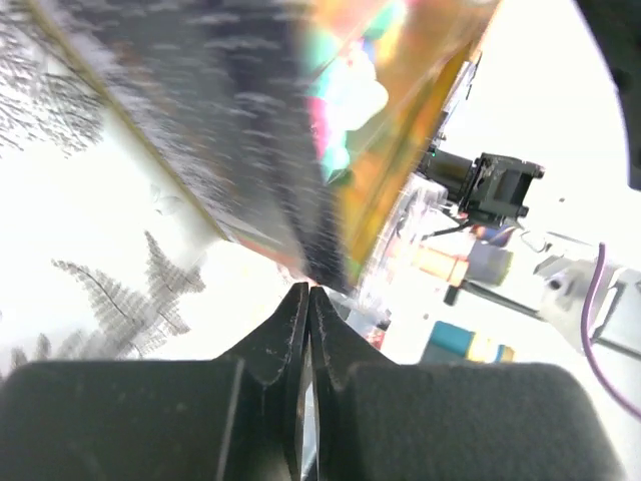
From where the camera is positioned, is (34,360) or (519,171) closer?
(34,360)

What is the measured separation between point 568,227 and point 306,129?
0.468 metres

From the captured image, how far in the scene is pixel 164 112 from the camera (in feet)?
0.238

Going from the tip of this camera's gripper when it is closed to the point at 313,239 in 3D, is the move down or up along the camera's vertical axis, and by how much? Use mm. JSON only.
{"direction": "up", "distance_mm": 19}

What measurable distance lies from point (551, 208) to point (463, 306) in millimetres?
2812

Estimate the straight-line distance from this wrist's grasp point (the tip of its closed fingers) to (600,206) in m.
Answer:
0.400

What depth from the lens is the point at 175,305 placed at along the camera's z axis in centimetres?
14.2

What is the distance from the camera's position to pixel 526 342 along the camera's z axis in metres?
2.862

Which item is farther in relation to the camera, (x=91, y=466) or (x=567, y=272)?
(x=567, y=272)

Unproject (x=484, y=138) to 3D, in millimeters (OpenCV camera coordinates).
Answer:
(339, -208, 770)

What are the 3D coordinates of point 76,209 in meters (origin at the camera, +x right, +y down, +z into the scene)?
(-0.055, -0.008, 0.091)

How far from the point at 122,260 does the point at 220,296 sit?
0.209 feet

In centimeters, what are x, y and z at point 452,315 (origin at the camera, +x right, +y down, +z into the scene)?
(106.8, 54.3, 299.9)

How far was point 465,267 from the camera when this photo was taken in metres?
0.908

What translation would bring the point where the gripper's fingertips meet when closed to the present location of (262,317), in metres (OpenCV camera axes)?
(-0.027, 0.024, 0.076)

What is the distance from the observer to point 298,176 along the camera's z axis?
70 millimetres

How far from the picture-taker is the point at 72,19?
0.061 meters

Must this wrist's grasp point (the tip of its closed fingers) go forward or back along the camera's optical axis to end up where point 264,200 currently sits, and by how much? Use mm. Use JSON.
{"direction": "back", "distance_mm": 61}

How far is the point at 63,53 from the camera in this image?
2.96 inches

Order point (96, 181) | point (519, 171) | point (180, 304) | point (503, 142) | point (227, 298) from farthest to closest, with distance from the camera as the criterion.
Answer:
point (503, 142) → point (519, 171) → point (227, 298) → point (180, 304) → point (96, 181)

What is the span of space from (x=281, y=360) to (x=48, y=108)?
6.8 cm

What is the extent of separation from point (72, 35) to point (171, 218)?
0.206 ft

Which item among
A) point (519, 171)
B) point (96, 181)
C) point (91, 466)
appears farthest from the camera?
point (519, 171)

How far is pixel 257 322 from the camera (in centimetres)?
22.0

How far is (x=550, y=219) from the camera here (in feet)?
1.424

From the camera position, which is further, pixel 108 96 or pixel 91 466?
pixel 108 96

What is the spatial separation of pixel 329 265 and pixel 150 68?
70mm
